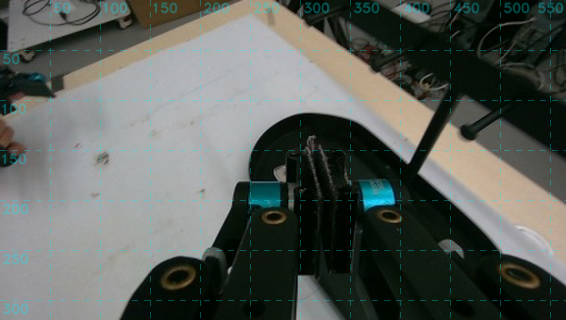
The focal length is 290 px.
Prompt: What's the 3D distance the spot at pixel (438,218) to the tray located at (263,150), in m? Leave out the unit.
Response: 0.210

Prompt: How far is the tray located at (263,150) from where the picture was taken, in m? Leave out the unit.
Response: 0.364

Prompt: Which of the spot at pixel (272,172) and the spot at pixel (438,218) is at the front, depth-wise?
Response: spot at pixel (438,218)

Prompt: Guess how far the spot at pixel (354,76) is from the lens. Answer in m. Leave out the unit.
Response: 0.436

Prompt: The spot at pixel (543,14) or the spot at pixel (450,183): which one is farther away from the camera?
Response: spot at pixel (543,14)

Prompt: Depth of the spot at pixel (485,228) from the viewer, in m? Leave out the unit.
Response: 0.301

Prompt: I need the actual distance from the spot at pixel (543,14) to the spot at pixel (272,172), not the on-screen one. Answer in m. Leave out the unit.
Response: 1.497

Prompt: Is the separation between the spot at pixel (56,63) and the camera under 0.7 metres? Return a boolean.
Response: false

